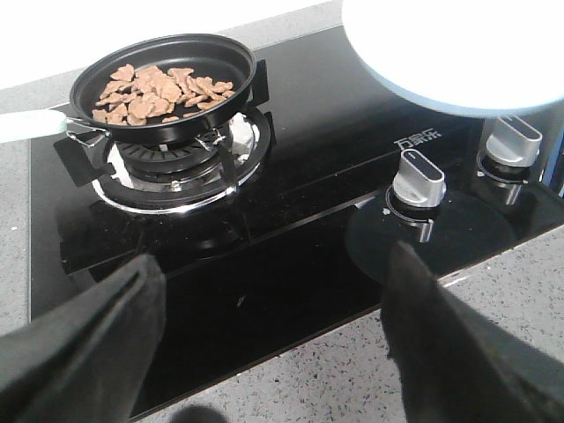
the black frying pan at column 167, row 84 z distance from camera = 15.4 inches
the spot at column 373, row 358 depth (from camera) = 10.9 inches
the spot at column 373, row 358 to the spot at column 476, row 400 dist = 8.6 inches
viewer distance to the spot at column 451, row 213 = 13.8 inches
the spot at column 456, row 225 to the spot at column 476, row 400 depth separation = 10.6 inches
